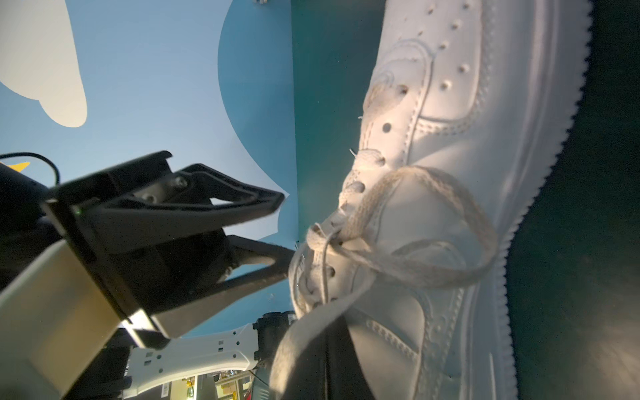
> Is the spot at <215, 85> or is the spot at <350, 276> the farther one from the camera? Tell me briefly.
The spot at <215, 85> is further.
> Depth difference? the spot at <395, 308> vs. the spot at <347, 359>. Tell me briefly.
About 26 millimetres.
> Please tell me the depth of the spot at <516, 329> as seen from the camera. Tell me briefly.
116 millimetres, roughly.
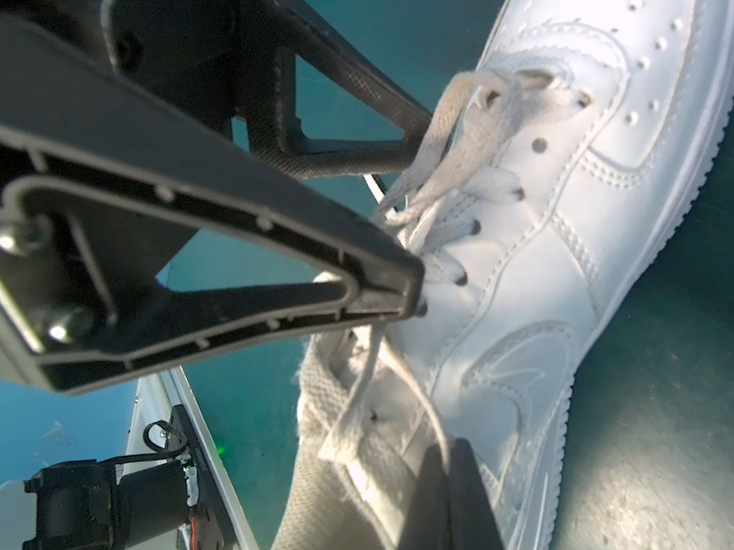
> Is the spot at <587, 530> or is the spot at <684, 368> the farther one from the camera? Tell me briefly.
The spot at <587, 530> is further.
> Please tell me the depth of the spot at <611, 65> as seen from the camera. Tell me briefly.
85 millimetres, roughly.
